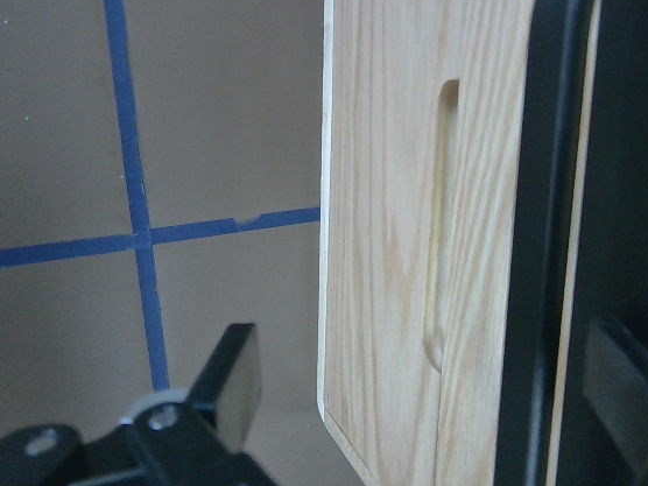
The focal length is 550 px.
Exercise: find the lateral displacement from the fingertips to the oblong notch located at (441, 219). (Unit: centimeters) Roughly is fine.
It's 1cm to the right.
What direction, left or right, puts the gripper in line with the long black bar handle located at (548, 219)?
Confirmed: right.
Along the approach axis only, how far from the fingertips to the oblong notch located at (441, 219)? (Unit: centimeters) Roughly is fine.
Still 8cm.
